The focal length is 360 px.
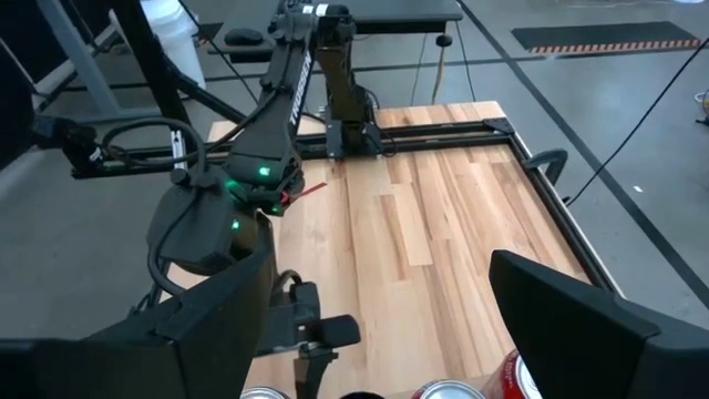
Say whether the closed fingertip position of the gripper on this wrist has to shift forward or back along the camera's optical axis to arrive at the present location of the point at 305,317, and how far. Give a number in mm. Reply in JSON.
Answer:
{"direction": "forward", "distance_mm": 168}

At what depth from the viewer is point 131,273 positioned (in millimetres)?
1635

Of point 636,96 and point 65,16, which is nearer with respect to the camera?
point 65,16

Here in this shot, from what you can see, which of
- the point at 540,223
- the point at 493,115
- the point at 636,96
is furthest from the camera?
the point at 636,96

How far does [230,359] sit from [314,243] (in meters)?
0.59

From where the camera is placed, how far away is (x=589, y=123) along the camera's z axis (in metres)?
2.34

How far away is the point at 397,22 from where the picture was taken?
1.06 metres

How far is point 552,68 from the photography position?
2.87 meters

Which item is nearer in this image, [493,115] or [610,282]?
[610,282]

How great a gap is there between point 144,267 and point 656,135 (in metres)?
3.04

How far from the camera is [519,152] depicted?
0.81m

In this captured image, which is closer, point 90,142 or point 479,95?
point 90,142

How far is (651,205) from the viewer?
1857 millimetres

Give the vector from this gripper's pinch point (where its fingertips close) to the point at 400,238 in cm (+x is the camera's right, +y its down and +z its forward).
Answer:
(8.1, 5.0, 56.2)

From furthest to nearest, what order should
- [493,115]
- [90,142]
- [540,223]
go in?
[493,115]
[90,142]
[540,223]

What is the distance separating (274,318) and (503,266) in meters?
0.22

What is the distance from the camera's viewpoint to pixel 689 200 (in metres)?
1.87

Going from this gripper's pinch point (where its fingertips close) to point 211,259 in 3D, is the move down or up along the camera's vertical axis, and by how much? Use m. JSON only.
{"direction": "down", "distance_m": 0.024}

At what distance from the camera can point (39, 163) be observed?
2205 mm

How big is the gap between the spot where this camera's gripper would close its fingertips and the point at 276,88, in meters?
0.33

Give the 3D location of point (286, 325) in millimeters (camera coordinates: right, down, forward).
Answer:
(-51, 96, 279)

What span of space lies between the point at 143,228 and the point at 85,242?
0.903ft

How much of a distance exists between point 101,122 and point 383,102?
1.93m

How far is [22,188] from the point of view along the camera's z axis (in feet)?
6.73

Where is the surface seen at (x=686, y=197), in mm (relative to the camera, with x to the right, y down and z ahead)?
(1777, -23, 1888)

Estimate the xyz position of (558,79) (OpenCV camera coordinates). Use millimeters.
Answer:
(1597, -945, 2743)

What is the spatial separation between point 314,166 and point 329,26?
395 mm
